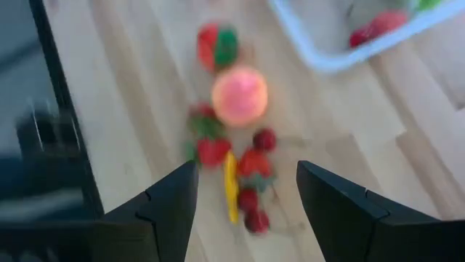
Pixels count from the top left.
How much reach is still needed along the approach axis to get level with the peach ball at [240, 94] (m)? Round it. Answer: About 0.11 metres.
